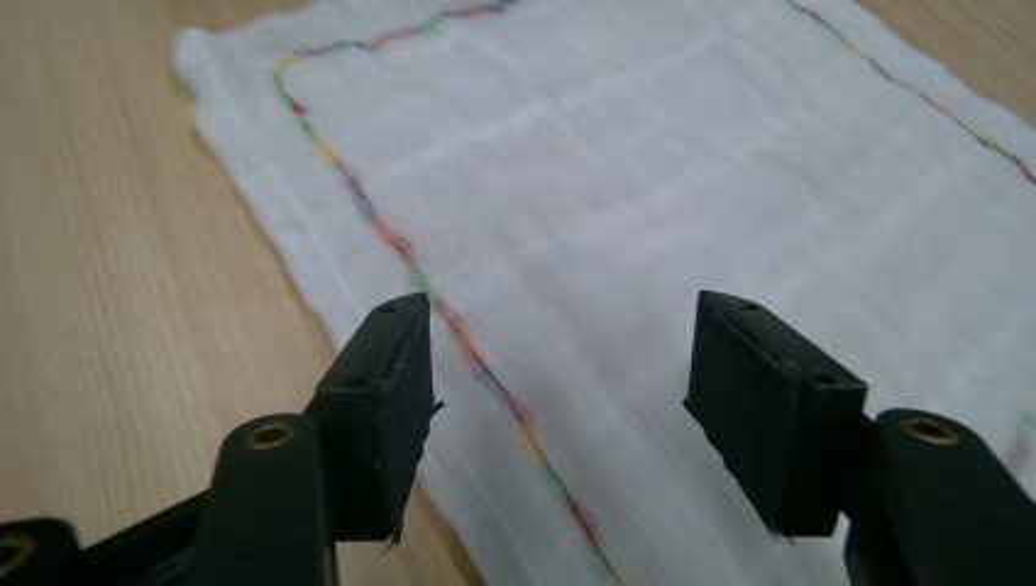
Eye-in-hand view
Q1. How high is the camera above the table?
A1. 13.6 centimeters

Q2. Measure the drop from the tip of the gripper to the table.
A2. 3.4 centimeters

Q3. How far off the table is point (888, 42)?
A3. 0.0 centimeters

